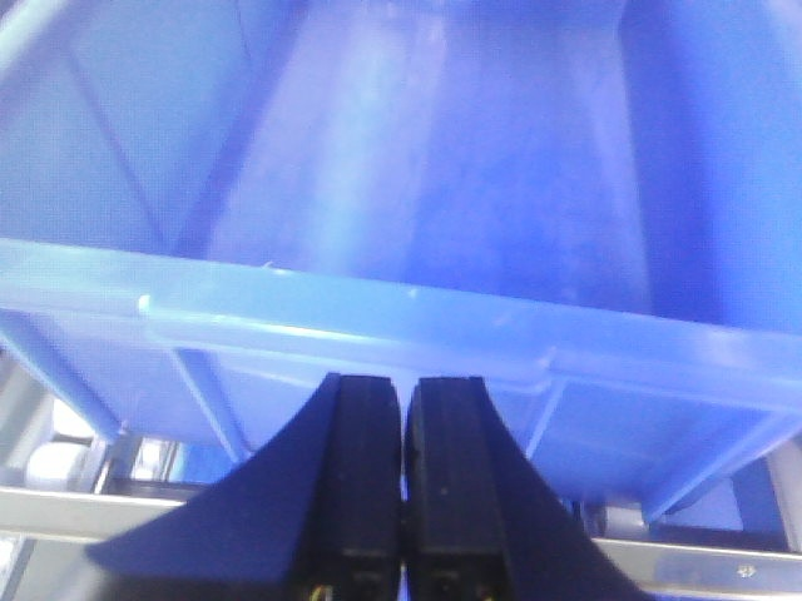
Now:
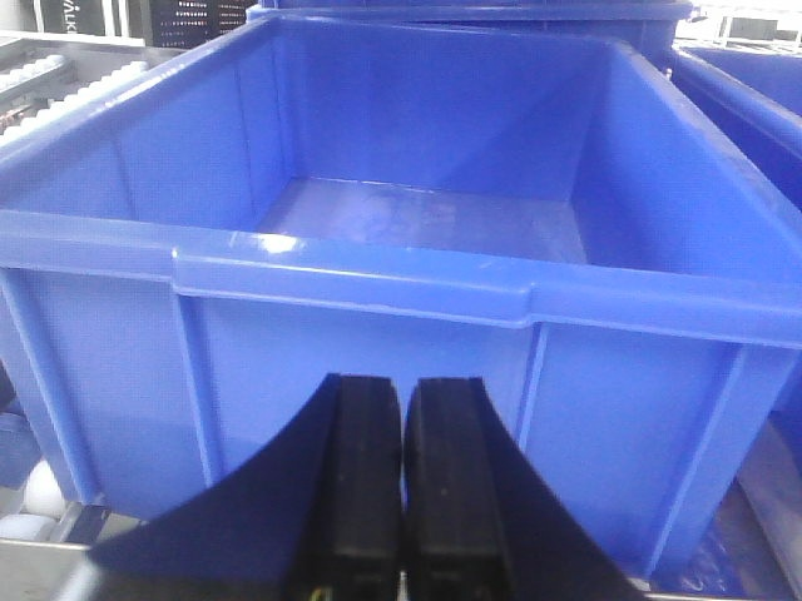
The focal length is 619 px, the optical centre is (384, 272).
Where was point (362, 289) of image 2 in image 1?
[356, 349]
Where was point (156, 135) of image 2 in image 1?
[119, 25]
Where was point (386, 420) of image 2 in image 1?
on the gripper
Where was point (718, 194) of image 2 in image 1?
[788, 139]
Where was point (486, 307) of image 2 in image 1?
[494, 372]
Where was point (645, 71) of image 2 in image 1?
out of view
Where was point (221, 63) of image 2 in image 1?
out of view
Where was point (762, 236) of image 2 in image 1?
out of view
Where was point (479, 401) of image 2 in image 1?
on the gripper
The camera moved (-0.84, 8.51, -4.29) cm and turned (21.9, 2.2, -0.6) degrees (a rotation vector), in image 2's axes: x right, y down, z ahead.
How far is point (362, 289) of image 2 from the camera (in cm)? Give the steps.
Same point in image 1: (356, 349)
Lens distortion: small
Without the rotation = (356, 349) rotated by (-21.9, -2.2, 0.6) degrees = (324, 615)
Disparity in y = 615 - 289 = 326 px
Pixels from centre = 615 - 272 = 343 px
Depth = (focal length · move down - pixels from centre · move ahead) / disparity = (619 · 8.51 - 343 · (-4.29)) / 326 = (5267.69 - (-1471.47)) / 326 = 6739.16 / 326 = 20.7 cm
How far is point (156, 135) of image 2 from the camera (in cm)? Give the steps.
Same point in image 1: (119, 25)
Lens distortion: small
Without the rotation = (119, 25) rotated by (-21.9, -2.2, 0.6) degrees = (112, 269)
Disparity in y = 269 - 135 = 134 px
Pixels from centre = 269 - 272 = -3 px
Depth = (focal length · move down - pixels from centre · move ahead) / disparity = (619 · 8.51 - (-3) · (-4.29)) / 134 = (5267.69 - 12.87) / 134 = 5254.82 / 134 = 39.2 cm
